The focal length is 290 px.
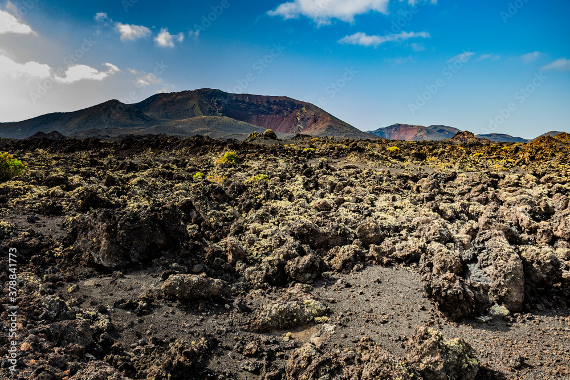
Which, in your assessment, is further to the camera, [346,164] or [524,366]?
[346,164]

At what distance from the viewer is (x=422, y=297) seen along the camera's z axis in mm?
5133

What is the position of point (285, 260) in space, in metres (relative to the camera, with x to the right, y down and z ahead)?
(0.02, 1.48, 6.11)

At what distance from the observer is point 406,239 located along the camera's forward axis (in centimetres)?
704

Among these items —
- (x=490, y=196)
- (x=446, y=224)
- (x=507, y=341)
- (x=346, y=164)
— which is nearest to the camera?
(x=507, y=341)

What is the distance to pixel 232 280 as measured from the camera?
5.90 metres

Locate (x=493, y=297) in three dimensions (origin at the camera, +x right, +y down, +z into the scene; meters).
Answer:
(3.50, 1.80, 4.86)

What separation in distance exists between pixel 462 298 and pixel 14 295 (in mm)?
6845

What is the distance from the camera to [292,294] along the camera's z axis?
5.31 metres

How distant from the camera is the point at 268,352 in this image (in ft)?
13.0

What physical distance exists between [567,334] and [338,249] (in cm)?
389

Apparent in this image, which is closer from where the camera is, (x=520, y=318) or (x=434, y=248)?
(x=520, y=318)

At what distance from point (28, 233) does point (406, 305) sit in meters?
8.08

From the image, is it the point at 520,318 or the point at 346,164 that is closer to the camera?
the point at 520,318

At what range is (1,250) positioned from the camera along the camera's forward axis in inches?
220

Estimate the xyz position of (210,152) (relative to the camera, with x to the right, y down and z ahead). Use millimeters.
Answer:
(-5631, -2805, 21922)

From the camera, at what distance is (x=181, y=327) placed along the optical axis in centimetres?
442

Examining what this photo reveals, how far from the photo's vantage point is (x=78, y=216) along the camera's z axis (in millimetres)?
6656

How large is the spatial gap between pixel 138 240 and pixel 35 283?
1728 mm

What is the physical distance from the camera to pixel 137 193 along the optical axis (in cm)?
1003

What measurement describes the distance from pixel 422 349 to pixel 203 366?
109 inches

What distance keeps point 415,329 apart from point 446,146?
2519cm

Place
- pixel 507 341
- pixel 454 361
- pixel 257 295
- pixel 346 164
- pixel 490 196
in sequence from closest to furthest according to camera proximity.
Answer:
pixel 454 361, pixel 507 341, pixel 257 295, pixel 490 196, pixel 346 164
